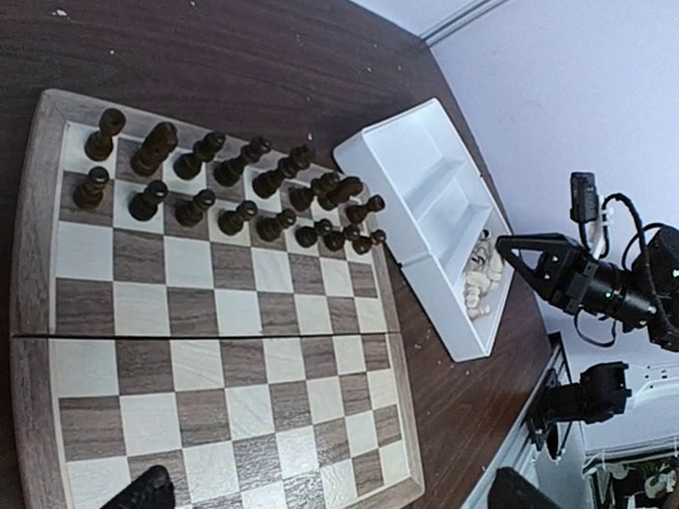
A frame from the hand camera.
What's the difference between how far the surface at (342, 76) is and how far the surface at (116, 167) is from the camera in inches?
The surface at (342, 76) is 10.9 in farther back.

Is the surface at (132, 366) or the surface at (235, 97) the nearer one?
I'd say the surface at (132, 366).

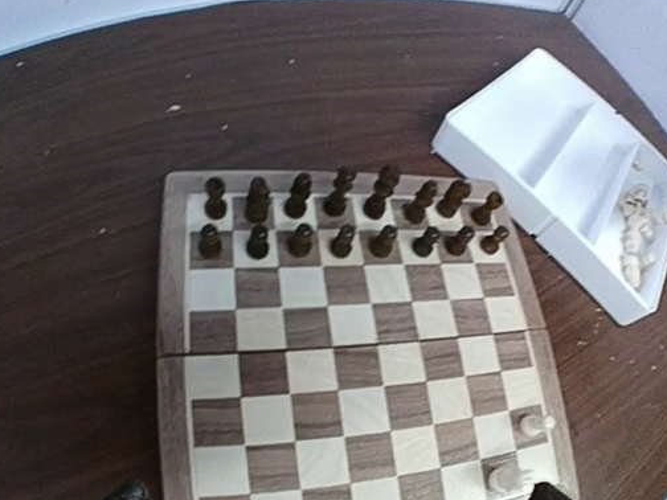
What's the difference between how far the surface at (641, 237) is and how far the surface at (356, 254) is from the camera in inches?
The surface at (641, 237) is 4.5 in farther back.

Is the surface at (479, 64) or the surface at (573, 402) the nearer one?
I'd say the surface at (573, 402).

